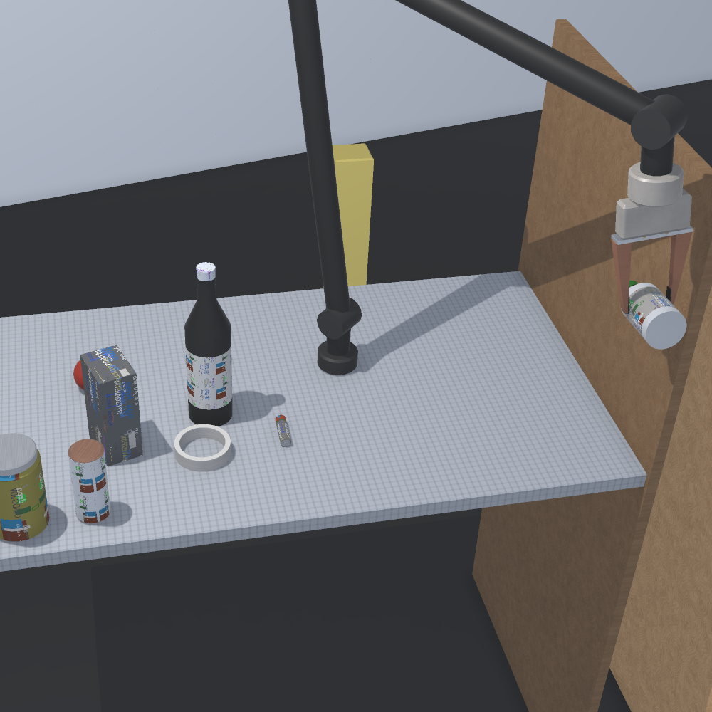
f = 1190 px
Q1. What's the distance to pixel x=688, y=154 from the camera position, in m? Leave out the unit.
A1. 1.77

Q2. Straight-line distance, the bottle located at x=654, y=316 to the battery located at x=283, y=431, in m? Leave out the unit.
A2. 0.66

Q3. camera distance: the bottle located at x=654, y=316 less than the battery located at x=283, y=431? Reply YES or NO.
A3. YES.

